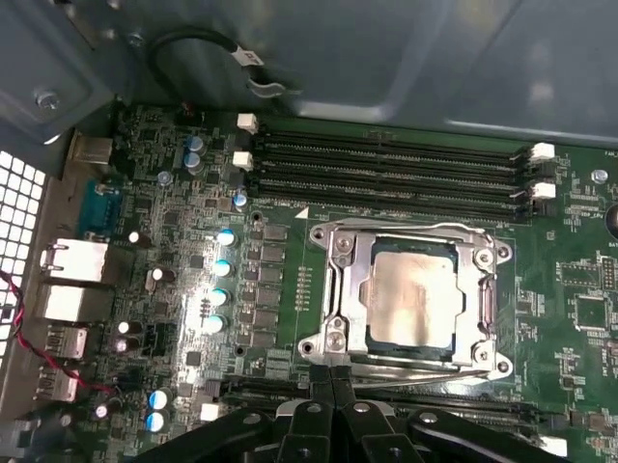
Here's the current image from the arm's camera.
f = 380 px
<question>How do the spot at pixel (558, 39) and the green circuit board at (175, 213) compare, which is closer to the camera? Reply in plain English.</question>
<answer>Comparing the spot at pixel (558, 39) with the green circuit board at (175, 213), the nearer to the camera is the spot at pixel (558, 39).</answer>
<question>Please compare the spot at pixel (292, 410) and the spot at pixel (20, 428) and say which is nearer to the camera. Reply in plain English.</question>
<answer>Of the two, the spot at pixel (292, 410) and the spot at pixel (20, 428), the one nearest the camera is the spot at pixel (292, 410).</answer>
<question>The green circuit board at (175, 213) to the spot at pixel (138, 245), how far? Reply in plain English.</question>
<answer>From the green circuit board at (175, 213) to the spot at pixel (138, 245) it is 2.4 centimeters.</answer>
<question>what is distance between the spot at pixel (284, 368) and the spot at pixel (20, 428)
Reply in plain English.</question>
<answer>The spot at pixel (284, 368) and the spot at pixel (20, 428) are 10.8 centimeters apart.</answer>
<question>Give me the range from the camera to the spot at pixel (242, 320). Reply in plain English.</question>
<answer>The spot at pixel (242, 320) appears at a camera distance of 18.4 centimeters.</answer>
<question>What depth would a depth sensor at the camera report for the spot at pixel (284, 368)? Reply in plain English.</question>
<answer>The spot at pixel (284, 368) has a depth from the camera of 18.1 centimeters.</answer>
